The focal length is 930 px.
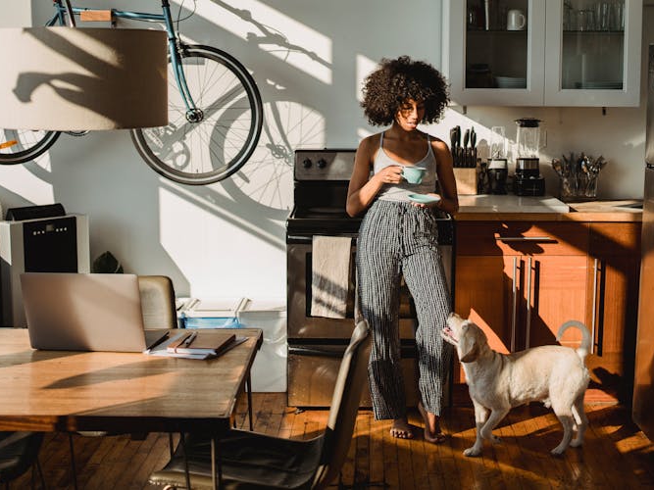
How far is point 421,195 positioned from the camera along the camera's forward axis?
11.8ft

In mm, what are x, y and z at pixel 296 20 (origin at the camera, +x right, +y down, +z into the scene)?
(-150, -1111, 4598)

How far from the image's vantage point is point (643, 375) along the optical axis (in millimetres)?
3786

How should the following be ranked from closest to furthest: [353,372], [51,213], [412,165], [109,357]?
[353,372] < [109,357] < [412,165] < [51,213]

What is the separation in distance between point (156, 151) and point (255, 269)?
2.56 feet

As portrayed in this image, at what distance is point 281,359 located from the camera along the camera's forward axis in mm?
4461

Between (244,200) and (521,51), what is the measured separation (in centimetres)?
154

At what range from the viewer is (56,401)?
2.37m

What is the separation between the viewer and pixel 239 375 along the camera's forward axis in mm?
2574

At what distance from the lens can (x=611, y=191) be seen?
15.6ft

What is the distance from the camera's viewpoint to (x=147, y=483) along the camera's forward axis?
11.3 feet

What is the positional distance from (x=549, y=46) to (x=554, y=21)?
0.12 meters

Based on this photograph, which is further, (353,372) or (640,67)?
(640,67)

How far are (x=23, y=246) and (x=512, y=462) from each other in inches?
91.3

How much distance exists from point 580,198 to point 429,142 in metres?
1.23

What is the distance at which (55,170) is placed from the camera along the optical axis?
15.5 feet

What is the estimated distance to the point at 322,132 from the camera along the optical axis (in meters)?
4.68

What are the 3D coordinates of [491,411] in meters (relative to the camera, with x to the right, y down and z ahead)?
(0.66, 0.66, 3.72)

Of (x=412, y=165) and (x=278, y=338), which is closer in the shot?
(x=412, y=165)

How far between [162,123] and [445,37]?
2368 mm

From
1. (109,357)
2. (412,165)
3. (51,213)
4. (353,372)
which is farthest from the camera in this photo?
(51,213)

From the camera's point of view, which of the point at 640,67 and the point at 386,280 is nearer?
the point at 386,280

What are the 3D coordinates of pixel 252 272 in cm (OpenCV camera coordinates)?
(-38, 14, 479)
